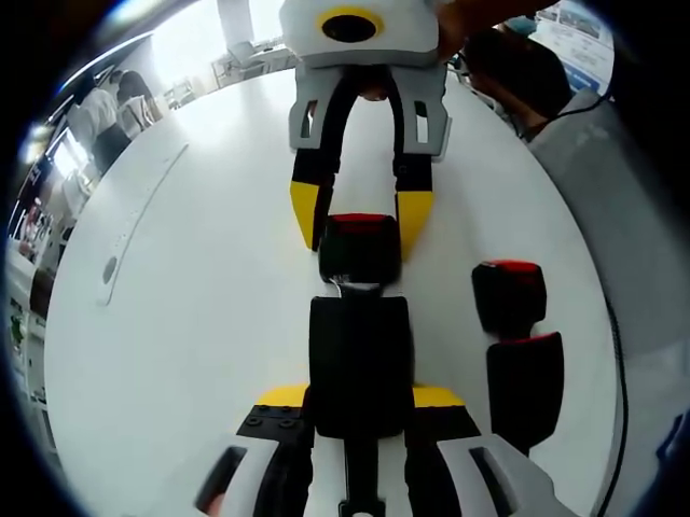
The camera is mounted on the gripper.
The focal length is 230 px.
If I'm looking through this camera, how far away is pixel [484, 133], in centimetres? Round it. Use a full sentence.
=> Looking through the camera, pixel [484, 133] is about 25 cm away.
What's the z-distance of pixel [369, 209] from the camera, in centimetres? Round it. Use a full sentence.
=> In camera coordinates, pixel [369, 209] has a depth of 18 cm.
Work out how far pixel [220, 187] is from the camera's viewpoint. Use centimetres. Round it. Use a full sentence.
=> Pixel [220, 187] appears at a camera distance of 20 cm.
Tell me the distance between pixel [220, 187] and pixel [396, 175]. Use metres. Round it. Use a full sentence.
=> The vector from pixel [220, 187] to pixel [396, 175] has a length of 0.19 m.
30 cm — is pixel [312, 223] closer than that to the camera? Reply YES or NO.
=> YES
